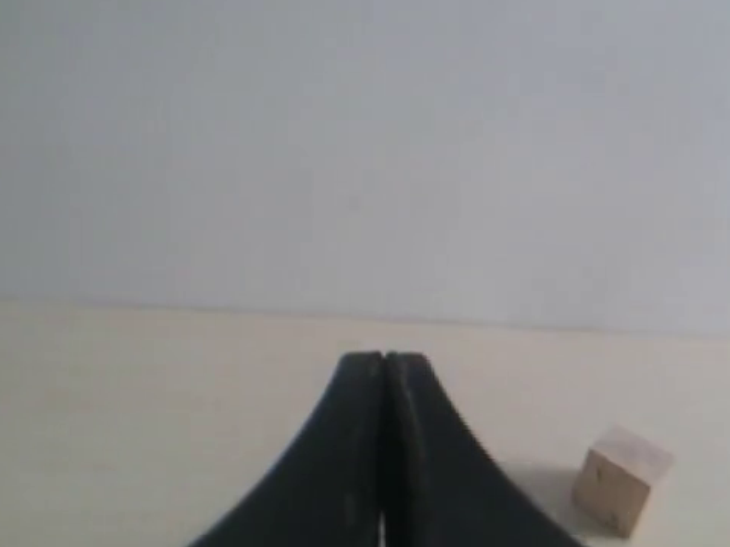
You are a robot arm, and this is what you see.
Operator: Distance, pixel 557,343 to pixel 614,497? In m, please. Digits only.
Robot: 0.248
Operator: Measure how much further back pixel 520,116 is relative to pixel 614,497. In m, please. Digits only.
Robot: 0.106
Operator: Tell me if pixel 557,343 is beyond 1.7 m from the camera.
Robot: No.
Operator: In terms of depth, which comes first from the camera: pixel 116,334 or pixel 400,500?
Robot: pixel 400,500
Operator: Is it pixel 300,331 or pixel 204,410 that's closer to the camera?
Robot: pixel 204,410
Operator: Please give distance of pixel 204,410 from pixel 300,331. In m, please. Digits only.
Robot: 0.146
